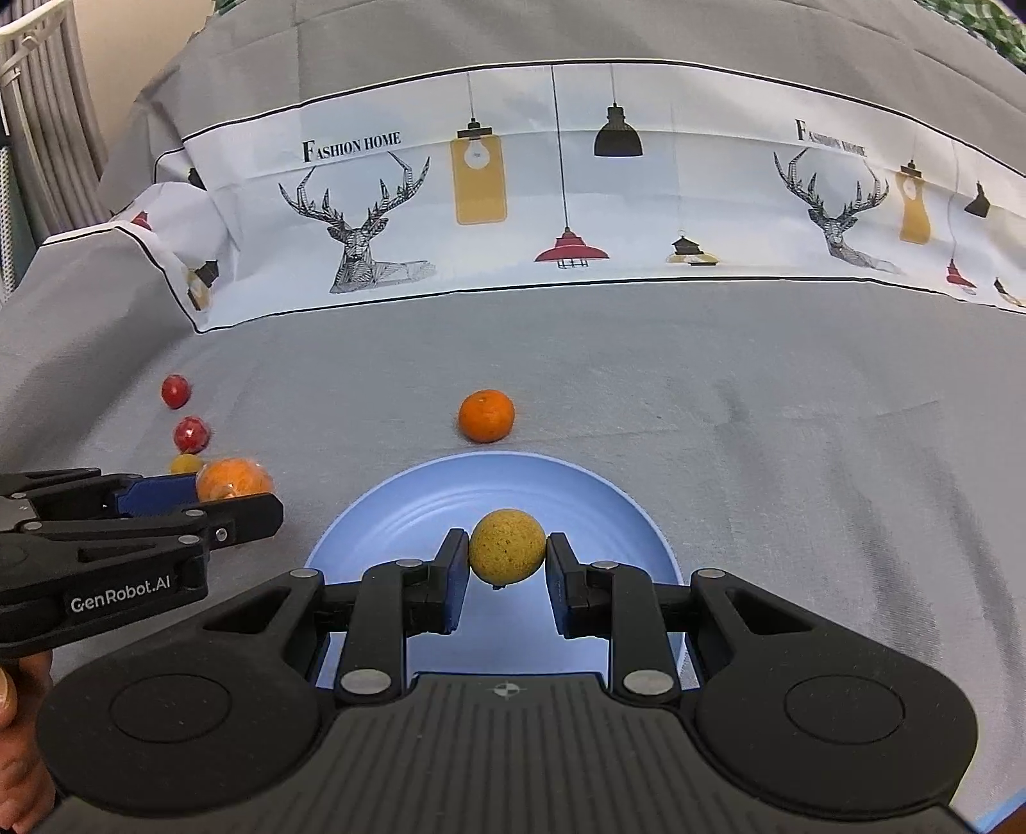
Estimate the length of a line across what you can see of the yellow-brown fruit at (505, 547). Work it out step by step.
Physical size ≈ 2.2 cm
Endpoints: (485, 516), (526, 578)
Apparent size = √((526 - 485)² + (578 - 516)²) = 74 px
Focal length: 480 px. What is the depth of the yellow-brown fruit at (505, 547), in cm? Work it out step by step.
Distance = focal length × physical size / apparent size = 480 × 2.2 / 74 = 14.3 cm
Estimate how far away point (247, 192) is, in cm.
49.3
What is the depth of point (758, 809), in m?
0.033
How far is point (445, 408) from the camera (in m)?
0.359
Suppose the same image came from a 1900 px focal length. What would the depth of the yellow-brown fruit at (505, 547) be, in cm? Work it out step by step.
Distance = focal length × physical size / apparent size = 1900 × 2.2 / 74 = 56.5 cm
